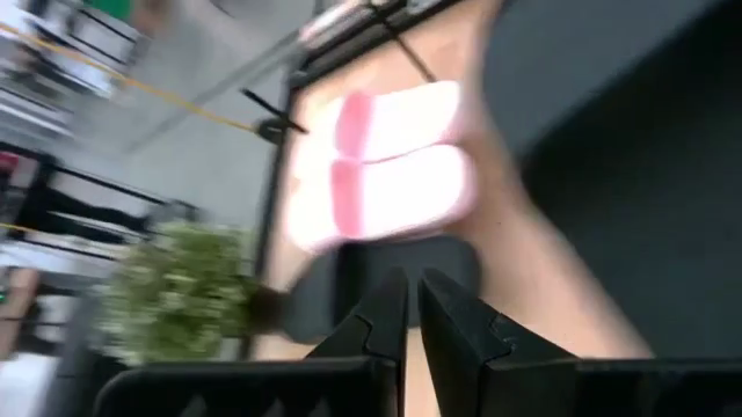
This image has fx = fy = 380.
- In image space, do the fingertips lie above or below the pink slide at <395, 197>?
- below
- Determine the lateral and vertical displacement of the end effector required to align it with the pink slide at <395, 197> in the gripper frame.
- right by 0.011 m, down by 0.061 m
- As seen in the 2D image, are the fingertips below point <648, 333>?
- no
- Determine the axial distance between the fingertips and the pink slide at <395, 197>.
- 0.269 m
